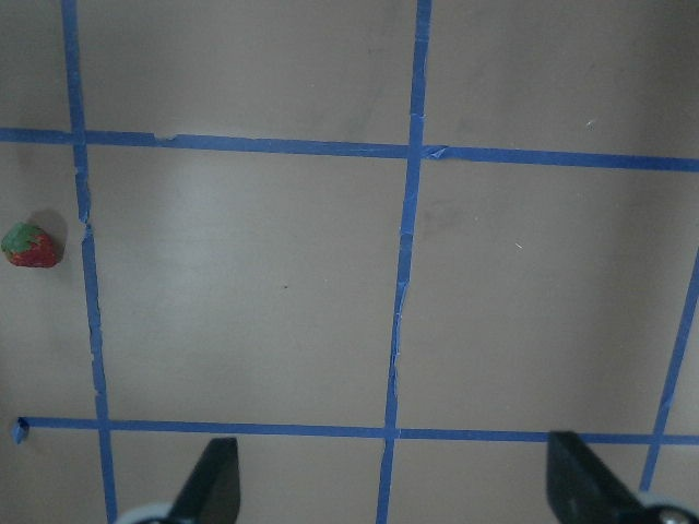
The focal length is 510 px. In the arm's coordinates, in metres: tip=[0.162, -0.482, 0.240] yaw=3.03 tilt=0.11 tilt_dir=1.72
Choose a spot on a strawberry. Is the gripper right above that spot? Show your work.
Strawberry: at (27, 246)
Spot straight below the gripper: (360, 274)
Error right in the image ≈ -0.234 m
Error up in the image ≈ 0.034 m
Image right, in the arm's axes = (cos(yaw), sin(yaw)) = (cos(3.03), sin(3.03)) = (-0.994, 0.111)
Image up, in the arm's axes = (-sin(yaw), cos(yaw)) = (-0.111, -0.994)
Move = error right × image right + error up × image up = -0.234 × (-0.994, 0.111) + 0.034 × (-0.111, -0.994) = (0.229, -0.060) m
Goal = tip + move = (0.162, -0.482) + (0.229, -0.060) = (0.391, -0.542) m
Length of the move = √(0.229² + (-0.060)²) = 0.237 m
Lined up (within 0.02 m)? 0.237 ≥ 0.02, so no
